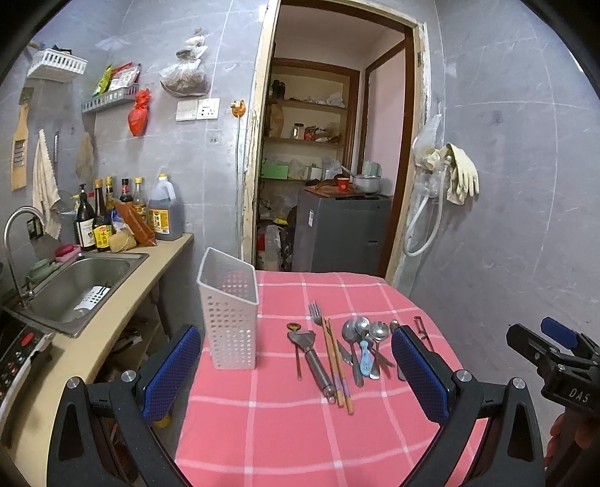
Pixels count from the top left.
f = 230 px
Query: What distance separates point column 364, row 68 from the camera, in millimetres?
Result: Approx. 1526 mm.
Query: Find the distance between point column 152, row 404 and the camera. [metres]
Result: Approx. 0.056 m.
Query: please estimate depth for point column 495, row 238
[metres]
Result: Approx. 0.580 m.
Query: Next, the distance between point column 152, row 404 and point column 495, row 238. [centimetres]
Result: Approx. 91.6 cm.
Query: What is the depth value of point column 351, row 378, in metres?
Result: Approx. 0.334 m.
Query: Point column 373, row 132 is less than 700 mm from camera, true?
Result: No.
